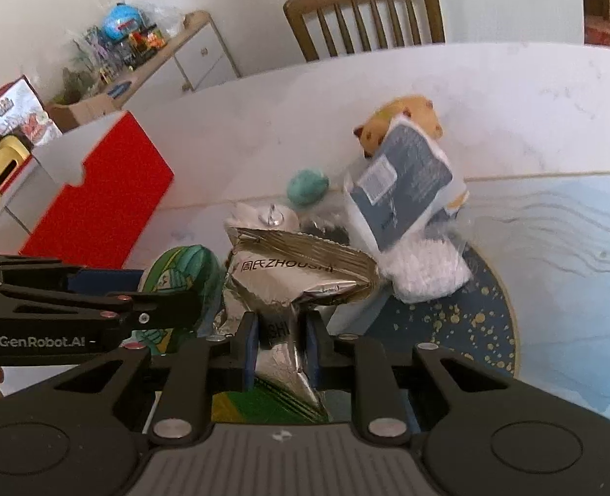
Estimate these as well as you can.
camera to the navy-and-white packet at (401, 185) distance pls
Answer:
I'd say 9.5 inches.
Camera distance of the spot at (294, 278)?
Answer:
That's 5.7 inches.
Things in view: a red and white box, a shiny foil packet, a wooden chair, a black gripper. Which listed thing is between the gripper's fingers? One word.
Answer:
Packet
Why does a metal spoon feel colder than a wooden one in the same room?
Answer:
Metal conducts heat away from your hand faster than wood does.
What distance separates the dark blue gold-speckled round mat at (475, 322) from the spot at (246, 52)?
Answer:
Roughly 49.3 inches.
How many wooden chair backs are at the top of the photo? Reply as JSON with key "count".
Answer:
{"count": 1}
camera to the spot at (246, 52) distance pls
Answer:
Estimated at 46.0 inches.
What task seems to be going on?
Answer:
Picking up packets from a table
